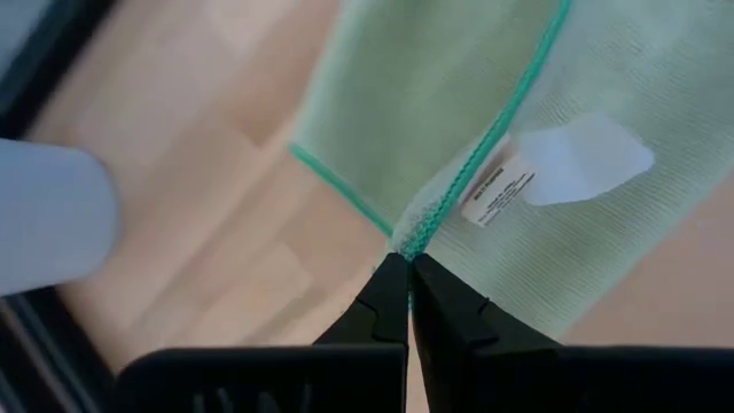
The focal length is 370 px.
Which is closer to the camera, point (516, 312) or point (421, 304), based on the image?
point (421, 304)

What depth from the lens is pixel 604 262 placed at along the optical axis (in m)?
0.17

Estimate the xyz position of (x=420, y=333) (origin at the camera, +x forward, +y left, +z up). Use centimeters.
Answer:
(8.0, -1.1, -2.7)

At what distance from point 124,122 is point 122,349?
144 millimetres

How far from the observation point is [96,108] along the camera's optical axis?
9.38 inches

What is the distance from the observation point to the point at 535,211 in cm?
18.0

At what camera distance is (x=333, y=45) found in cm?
20.4

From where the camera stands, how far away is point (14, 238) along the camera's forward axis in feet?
0.65

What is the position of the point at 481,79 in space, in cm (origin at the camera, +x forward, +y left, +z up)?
(18.6, -5.6, 6.6)

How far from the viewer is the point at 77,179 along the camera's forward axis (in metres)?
0.23

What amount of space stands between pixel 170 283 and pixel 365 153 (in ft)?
0.47

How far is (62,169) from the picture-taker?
0.738 feet

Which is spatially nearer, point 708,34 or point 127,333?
point 708,34

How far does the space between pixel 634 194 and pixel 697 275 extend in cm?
4.6

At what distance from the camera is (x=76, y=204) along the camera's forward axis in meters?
0.23

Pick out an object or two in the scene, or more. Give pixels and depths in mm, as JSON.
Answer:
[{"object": "white label", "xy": [504, 188], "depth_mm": 182}]

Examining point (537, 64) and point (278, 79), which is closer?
point (537, 64)

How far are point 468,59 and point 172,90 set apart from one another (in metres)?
0.18
